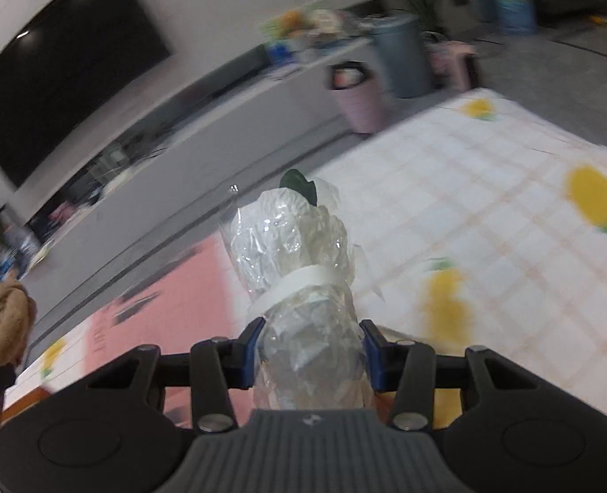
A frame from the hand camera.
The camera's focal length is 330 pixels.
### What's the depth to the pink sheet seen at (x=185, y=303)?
Roughly 40.7 cm.

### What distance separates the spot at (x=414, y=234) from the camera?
Roughly 33.1 cm from the viewpoint.

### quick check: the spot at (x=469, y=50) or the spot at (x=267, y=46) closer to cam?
The spot at (x=469, y=50) is in front.

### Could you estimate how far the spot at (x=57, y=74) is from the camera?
Around 109.8 cm.

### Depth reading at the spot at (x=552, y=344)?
I'd estimate 19.4 cm.

